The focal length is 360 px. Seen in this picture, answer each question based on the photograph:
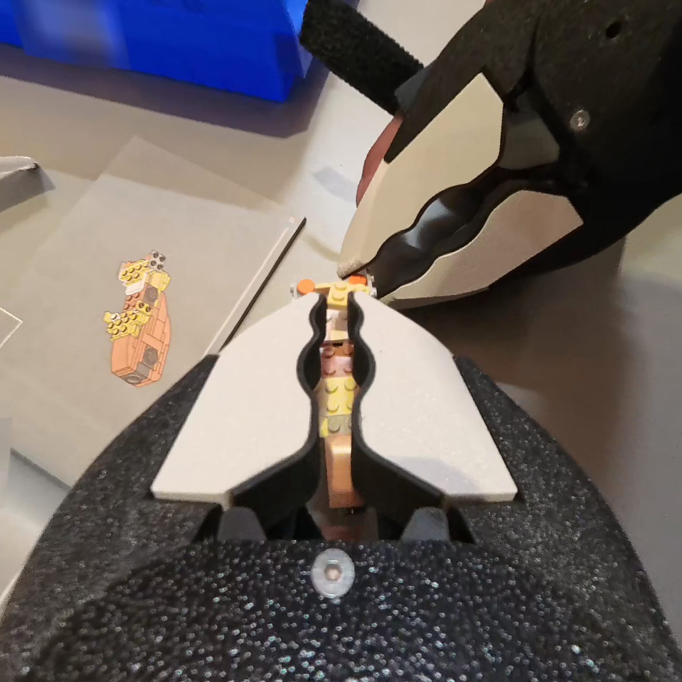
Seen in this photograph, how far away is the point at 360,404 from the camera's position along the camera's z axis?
0.081 meters

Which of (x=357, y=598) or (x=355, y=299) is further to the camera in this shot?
(x=355, y=299)

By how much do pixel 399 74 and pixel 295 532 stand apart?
205 mm

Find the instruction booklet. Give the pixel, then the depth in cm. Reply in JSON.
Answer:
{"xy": [187, 259], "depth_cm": 20.3}

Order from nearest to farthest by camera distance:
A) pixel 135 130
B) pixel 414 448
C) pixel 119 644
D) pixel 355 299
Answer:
pixel 119 644 < pixel 414 448 < pixel 355 299 < pixel 135 130

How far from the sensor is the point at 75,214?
8.30 inches

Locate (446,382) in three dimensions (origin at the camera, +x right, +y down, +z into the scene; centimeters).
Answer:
(2.5, 0.9, 8.7)

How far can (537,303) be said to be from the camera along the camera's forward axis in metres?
0.197

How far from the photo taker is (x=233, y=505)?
2.50 inches

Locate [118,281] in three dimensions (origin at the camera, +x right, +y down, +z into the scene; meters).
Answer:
(-0.125, -0.034, 0.201)

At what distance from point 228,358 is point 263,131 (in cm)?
19.4

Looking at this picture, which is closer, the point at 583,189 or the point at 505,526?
the point at 505,526

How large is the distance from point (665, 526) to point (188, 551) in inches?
8.40

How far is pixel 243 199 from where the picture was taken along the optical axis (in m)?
0.212

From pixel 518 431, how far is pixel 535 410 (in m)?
0.125

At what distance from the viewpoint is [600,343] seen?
0.626 feet

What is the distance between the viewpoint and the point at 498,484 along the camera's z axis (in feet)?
0.216

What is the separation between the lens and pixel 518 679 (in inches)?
1.67
